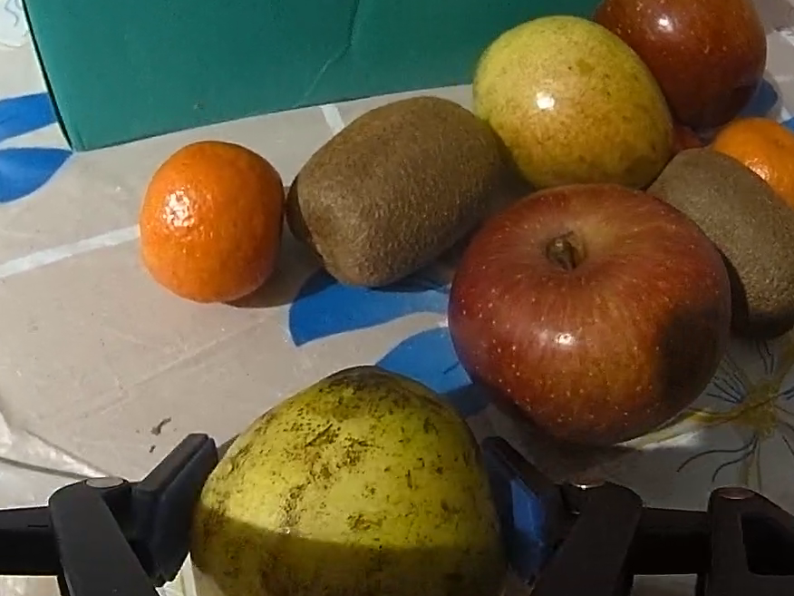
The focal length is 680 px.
Prompt: If you stood beside the camera facing the same way as the lens, which side is the speckled yellow pear at (569, 99) on, right or left?
[A] right
[B] left
Response: A

Prompt: Starting above the yellow-green speckled pear at (348, 512), does the gripper need to move right in the image to reach the speckled yellow pear at (569, 99)?
[A] yes
[B] no
Response: A

Prompt: As a shutter curtain closes across the frame starting from the right, which is hidden last, the orange fruit at (212, 214) or the yellow-green speckled pear at (348, 512)?
[A] the yellow-green speckled pear
[B] the orange fruit
Response: B

